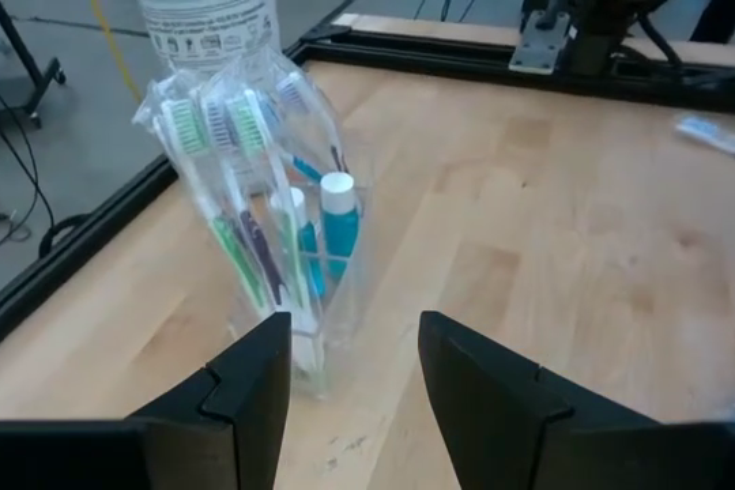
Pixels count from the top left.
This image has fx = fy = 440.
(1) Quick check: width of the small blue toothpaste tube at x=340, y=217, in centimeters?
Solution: For the small blue toothpaste tube at x=340, y=217, the width is 2.5cm.
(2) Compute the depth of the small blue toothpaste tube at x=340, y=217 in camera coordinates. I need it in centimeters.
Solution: The small blue toothpaste tube at x=340, y=217 is at a depth of 30.1cm.
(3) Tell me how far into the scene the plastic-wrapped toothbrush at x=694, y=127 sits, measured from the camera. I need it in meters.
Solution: Measured from the camera, the plastic-wrapped toothbrush at x=694, y=127 is 0.441m away.
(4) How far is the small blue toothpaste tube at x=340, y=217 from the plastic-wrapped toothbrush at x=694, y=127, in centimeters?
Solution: The real-world distance between the small blue toothpaste tube at x=340, y=217 and the plastic-wrapped toothbrush at x=694, y=127 is approximately 40.6cm.
